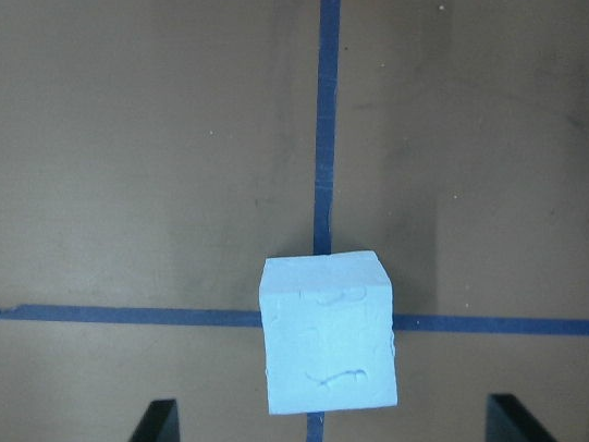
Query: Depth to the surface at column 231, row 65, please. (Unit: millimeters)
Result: I'd estimate 260 millimeters.
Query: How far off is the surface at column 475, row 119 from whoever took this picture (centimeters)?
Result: I'd say 26.4 centimeters.
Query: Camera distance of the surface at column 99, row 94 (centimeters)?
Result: 26.5 centimeters or so.
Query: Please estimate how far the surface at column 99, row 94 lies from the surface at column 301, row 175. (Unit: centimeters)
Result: Just about 11.4 centimeters.
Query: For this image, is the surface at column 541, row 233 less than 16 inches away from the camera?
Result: Yes.
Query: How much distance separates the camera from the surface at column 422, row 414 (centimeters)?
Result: The camera is 30.1 centimeters from the surface at column 422, row 414.
